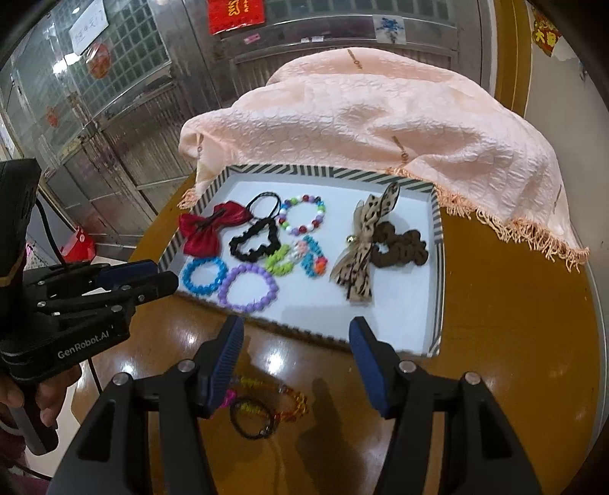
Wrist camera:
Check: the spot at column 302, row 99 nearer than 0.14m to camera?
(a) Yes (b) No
b
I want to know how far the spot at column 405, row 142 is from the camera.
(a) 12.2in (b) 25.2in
a
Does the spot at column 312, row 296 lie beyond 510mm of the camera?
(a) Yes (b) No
b
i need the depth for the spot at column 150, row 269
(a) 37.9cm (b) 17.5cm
b
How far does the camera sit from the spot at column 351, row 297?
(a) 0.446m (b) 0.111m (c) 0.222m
c
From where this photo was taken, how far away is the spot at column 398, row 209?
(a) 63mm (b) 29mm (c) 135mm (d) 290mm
d
